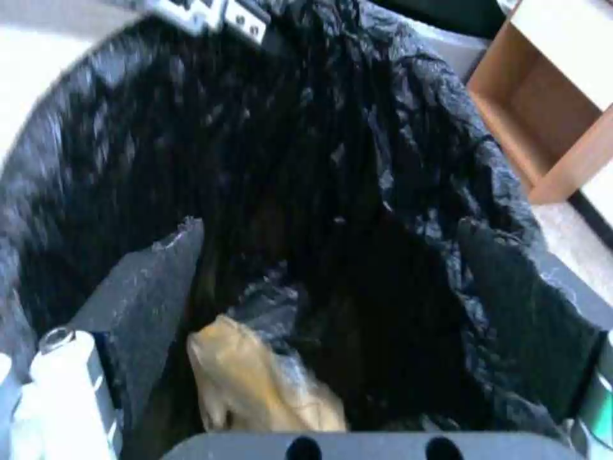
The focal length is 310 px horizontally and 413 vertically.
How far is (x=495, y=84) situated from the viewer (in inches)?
48.40

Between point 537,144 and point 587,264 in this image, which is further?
point 537,144

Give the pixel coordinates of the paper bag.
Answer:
(255,384)

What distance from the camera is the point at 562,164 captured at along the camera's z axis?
1.042 metres

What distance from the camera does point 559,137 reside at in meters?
1.183

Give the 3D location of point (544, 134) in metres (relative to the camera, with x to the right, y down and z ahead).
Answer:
(0.921, -0.281, 1.200)

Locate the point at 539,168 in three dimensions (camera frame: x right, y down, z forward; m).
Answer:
(0.783, -0.157, 1.043)

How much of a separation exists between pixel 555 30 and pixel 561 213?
1.540 feet

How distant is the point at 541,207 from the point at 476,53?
0.491 meters

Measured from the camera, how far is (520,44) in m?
1.158

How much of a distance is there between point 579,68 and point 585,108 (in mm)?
311

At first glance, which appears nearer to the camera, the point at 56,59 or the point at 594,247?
the point at 56,59

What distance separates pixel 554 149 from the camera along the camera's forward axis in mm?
1170

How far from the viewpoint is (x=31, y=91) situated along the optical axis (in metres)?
0.603

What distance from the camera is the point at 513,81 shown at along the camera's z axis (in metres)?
1.248

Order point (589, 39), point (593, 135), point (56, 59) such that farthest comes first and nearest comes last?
point (593, 135) → point (589, 39) → point (56, 59)

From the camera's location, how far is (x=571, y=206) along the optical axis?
1160mm

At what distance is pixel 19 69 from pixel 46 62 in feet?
0.160
